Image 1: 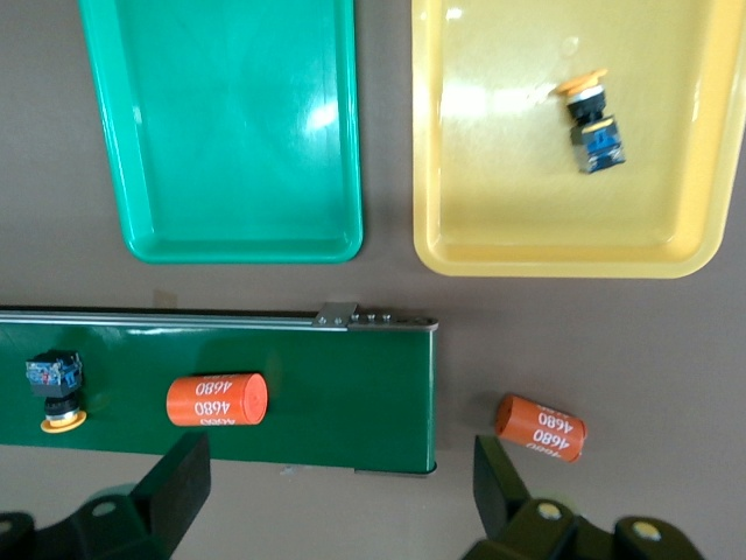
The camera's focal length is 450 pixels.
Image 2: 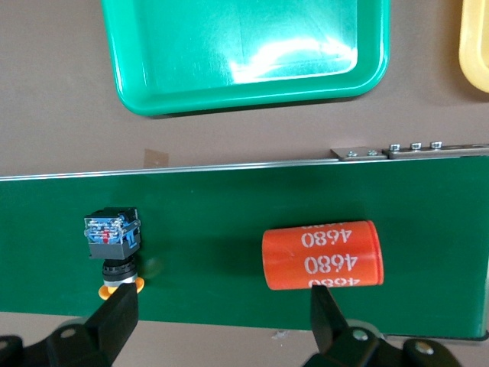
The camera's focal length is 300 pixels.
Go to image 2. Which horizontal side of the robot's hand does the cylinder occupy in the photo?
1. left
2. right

2.

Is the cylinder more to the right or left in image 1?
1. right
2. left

2.

